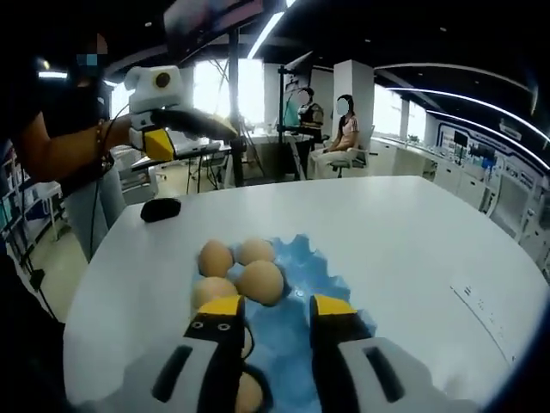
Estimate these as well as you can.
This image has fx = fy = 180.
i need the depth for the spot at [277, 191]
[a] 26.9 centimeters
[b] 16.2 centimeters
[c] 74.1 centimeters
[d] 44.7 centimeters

[d]

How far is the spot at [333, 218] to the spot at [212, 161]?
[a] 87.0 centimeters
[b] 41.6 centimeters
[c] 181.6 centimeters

[c]

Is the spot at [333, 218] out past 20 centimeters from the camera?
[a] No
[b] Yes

[b]

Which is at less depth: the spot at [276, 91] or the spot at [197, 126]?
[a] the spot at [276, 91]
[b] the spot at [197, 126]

[b]

